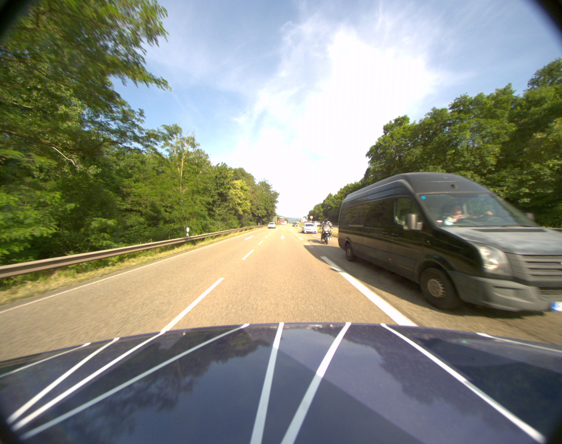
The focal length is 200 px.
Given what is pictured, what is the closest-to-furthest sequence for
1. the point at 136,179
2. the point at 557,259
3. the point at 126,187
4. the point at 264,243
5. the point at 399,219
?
the point at 557,259 → the point at 399,219 → the point at 264,243 → the point at 126,187 → the point at 136,179

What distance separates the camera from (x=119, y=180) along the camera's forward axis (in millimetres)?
26179

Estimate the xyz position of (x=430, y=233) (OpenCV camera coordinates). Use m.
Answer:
(2.63, 0.16, 3.50)

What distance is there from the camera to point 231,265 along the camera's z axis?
807 centimetres

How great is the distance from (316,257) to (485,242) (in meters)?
6.50

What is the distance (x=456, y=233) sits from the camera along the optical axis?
340 centimetres

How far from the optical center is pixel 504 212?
147 inches

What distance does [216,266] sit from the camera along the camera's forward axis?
802 cm

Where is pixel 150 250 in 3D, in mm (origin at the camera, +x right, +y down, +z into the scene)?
(-6590, 1302, 9868)

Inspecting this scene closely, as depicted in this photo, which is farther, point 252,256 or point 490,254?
point 252,256

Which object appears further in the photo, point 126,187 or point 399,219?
point 126,187

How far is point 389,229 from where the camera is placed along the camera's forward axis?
484 cm

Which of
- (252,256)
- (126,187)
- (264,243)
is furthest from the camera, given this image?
(126,187)

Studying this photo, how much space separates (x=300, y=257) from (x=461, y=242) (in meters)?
6.88

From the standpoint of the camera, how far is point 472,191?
4121mm

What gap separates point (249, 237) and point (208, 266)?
1536 cm

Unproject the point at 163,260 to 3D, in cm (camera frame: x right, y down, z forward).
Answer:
(-580, 180, 966)

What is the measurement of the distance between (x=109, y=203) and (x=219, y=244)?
7413mm

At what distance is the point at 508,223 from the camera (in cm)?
354

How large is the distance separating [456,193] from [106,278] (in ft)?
32.9

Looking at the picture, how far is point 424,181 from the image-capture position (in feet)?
14.6

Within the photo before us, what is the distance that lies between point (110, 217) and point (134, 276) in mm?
8733

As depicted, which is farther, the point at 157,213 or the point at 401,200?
the point at 157,213
